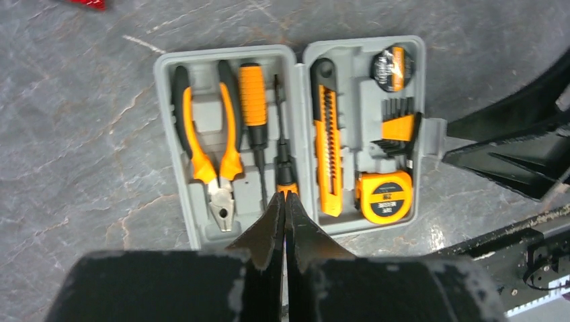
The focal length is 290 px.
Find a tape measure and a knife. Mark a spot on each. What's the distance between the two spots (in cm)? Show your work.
Tape measure: at (386, 197), depth ~ 31.2 cm
Knife: at (328, 153), depth ~ 29.0 cm
Offset in the image plane ~ 8.0 cm
Depth offset = 31.2 - 29.0 = 2.2 cm
Total distance = sqrt(offset in the image plane**2 + depth offset**2) = sqrt(8.0**2 + 2.2**2) = 8.3 cm
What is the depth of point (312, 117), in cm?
28.1
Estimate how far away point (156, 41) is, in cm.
25.6
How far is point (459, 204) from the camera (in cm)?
36.7
